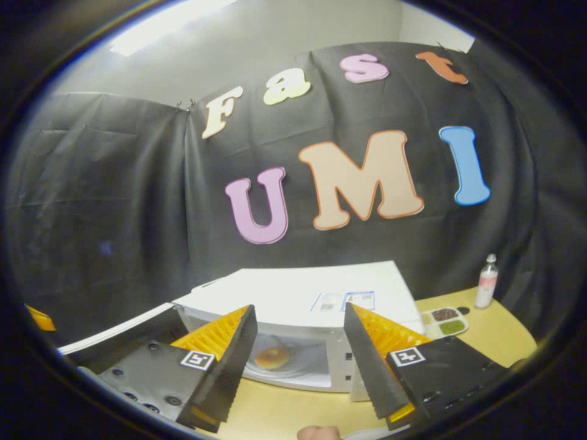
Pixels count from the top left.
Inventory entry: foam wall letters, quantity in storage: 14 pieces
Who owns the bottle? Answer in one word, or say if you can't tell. Unknown; the photo can't tell.
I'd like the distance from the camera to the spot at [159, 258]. 78.8cm
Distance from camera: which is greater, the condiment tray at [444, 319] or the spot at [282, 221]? the spot at [282, 221]
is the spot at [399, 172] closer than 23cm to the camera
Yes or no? no
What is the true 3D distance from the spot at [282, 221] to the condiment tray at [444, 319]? 66.4cm
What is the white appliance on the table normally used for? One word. Heating
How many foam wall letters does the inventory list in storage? The inventory lists 14 pieces in storage.
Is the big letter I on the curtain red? No, the big letter I is blue.
